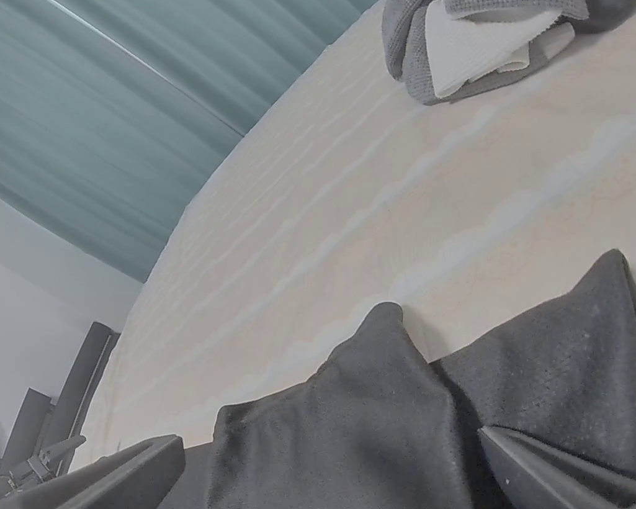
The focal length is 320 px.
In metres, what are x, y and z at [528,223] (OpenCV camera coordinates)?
(0.087, -0.014, 0.118)

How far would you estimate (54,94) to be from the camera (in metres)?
1.321

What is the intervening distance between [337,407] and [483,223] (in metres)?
0.103

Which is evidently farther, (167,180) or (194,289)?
(167,180)

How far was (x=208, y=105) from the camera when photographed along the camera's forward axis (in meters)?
1.429

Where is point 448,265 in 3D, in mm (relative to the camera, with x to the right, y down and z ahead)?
(60, 4, 140)

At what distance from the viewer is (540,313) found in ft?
0.267

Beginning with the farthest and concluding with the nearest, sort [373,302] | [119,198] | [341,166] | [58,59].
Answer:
[119,198] → [58,59] → [341,166] → [373,302]

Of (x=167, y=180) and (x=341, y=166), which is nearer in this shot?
(x=341, y=166)

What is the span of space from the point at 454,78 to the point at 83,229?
2.523 m

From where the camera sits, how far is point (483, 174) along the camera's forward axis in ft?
0.500

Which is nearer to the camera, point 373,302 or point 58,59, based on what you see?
point 373,302

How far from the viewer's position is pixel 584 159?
0.109 metres

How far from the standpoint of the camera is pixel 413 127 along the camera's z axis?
23.3 centimetres

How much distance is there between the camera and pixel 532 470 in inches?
2.13

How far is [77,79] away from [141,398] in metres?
1.699

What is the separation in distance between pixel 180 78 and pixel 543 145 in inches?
63.37

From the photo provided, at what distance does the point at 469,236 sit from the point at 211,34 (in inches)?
59.57

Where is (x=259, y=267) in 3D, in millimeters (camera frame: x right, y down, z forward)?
(-58, 12, 314)

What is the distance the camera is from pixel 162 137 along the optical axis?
1542mm

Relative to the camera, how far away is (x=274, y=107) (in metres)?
1.033

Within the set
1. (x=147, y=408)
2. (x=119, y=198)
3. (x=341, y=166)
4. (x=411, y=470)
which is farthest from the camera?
(x=119, y=198)

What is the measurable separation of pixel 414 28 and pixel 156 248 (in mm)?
2243
